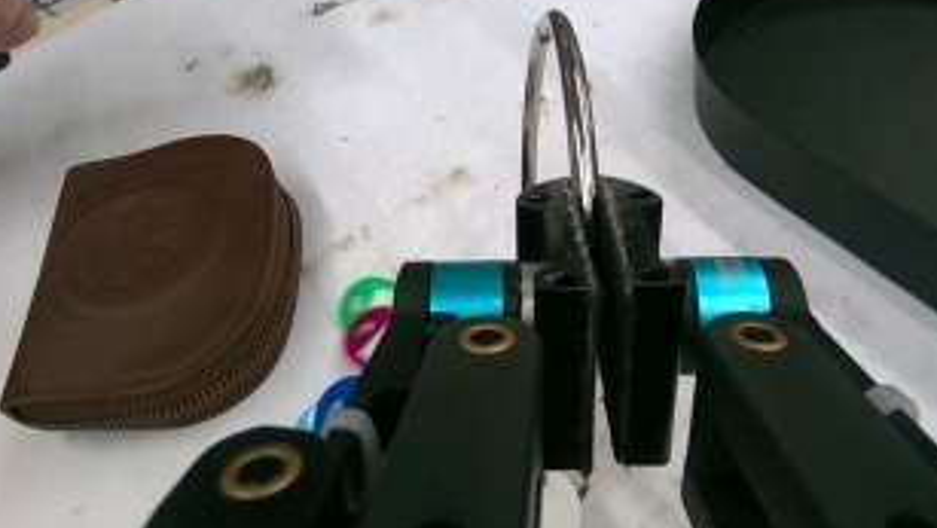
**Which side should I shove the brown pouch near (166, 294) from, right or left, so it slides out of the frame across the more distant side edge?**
Left

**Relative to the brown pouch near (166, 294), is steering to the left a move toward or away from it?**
Toward

